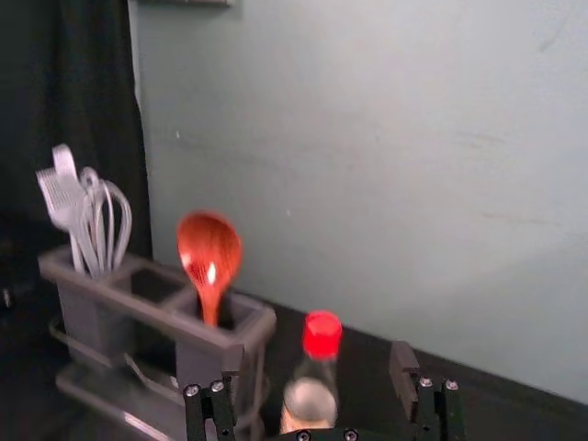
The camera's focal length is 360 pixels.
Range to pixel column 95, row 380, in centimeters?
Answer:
40.2 centimeters
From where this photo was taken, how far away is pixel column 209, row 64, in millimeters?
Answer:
821 millimeters
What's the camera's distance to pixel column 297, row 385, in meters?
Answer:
0.309 meters
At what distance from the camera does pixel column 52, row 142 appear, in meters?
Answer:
0.828 meters
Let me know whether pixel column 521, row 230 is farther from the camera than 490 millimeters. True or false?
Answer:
True
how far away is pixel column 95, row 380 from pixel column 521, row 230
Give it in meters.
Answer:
0.743 meters
